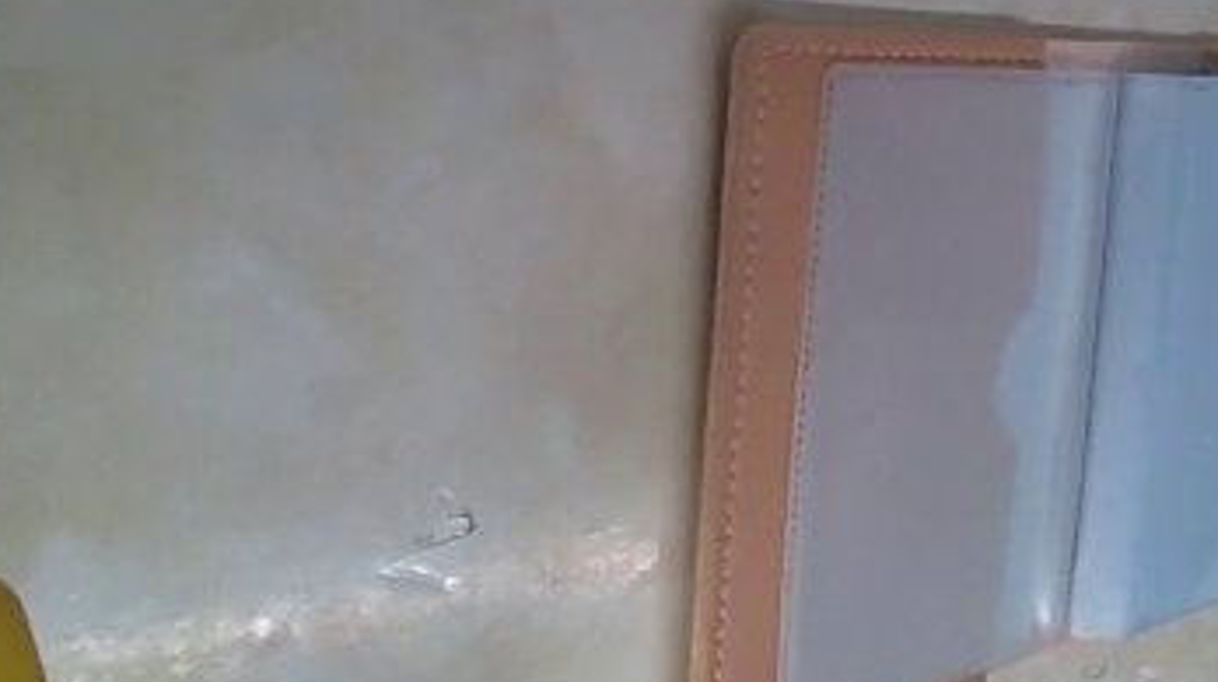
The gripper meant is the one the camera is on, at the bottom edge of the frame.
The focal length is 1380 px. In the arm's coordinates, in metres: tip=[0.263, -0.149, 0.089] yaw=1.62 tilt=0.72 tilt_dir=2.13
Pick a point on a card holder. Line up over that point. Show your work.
Card holder: at (1051, 278)
Spot straight below the gripper: (308, 392)
Error right in the picture ≈ 0.111 m
Error up in the picture ≈ 0.002 m
Picture right, in the arm's axes = (cos(yaw), sin(yaw)) = (cos(1.62), sin(1.62)) = (-0.049, 0.999)
Picture up, in the arm's axes = (-sin(yaw), cos(yaw)) = (-0.999, -0.049)
Move = error right · picture right + error up · picture up = 0.111 · (-0.049, 0.999) + 0.002 · (-0.999, -0.049) = (-0.007, 0.111) m
Target = tip + move = (0.263, -0.149) + (-0.007, 0.111) = (0.256, -0.038) m
Distance to move = √((-0.007)² + 0.111²) = 0.111 m
Lined up already (within 0.02 m)? 0.111 ≥ 0.02, so no
